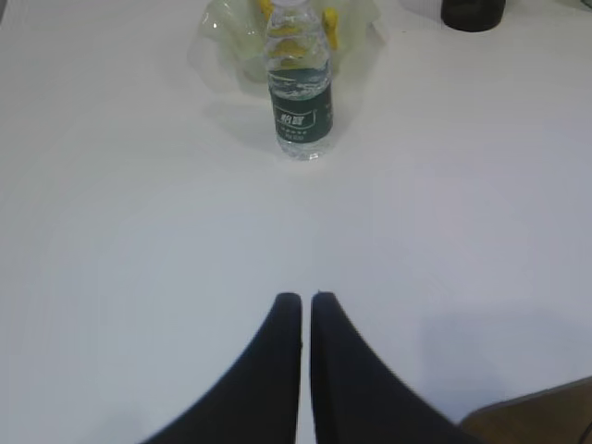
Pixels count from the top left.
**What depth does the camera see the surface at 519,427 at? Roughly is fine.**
306 millimetres

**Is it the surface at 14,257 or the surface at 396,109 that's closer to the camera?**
The surface at 14,257

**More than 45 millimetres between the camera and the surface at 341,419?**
Yes

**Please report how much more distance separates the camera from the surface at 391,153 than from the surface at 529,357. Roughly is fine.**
139 millimetres

